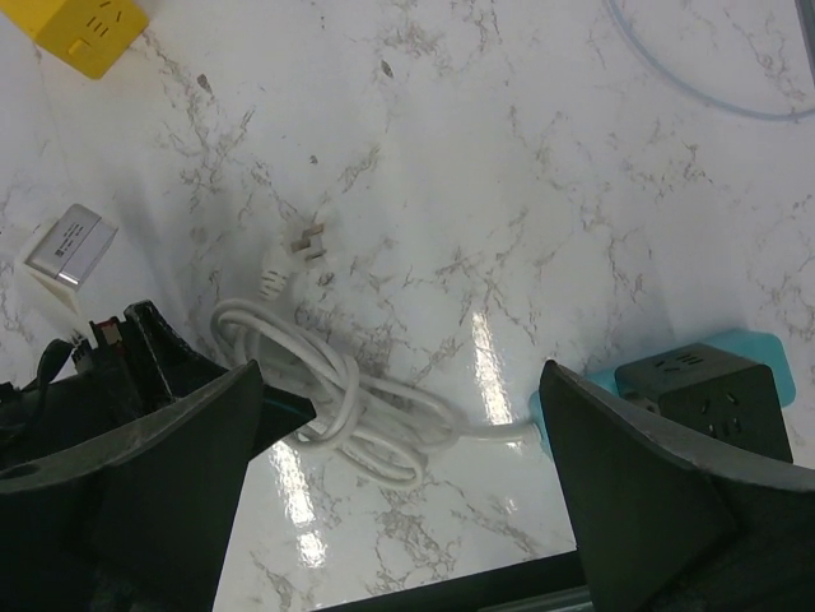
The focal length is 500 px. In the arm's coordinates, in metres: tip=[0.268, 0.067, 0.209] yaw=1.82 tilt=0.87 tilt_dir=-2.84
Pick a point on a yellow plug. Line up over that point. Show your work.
Yellow plug: pixel (85, 32)
Where the gripper would land: (417, 337)
Error right in the image: about -0.209 m
Error up in the image: about 0.197 m
Image right, in the arm's axes = (cos(yaw), sin(yaw)) = (cos(1.82), sin(1.82)) = (-0.247, 0.969)
Image up, in the arm's axes = (-sin(yaw), cos(yaw)) = (-0.969, -0.247)
Move = error right * image right + error up * image up = -0.209 * (-0.247, 0.969) + 0.197 * (-0.969, -0.247) = (-0.139, -0.251) m
New position = tip + move = (0.268, 0.067) + (-0.139, -0.251) = (0.129, -0.184) m
Length of the move = sqrt((-0.139)^2 + (-0.251)^2) = 0.287 m
Already lined up (within 0.02 m)? 0.287 >= 0.02, so no
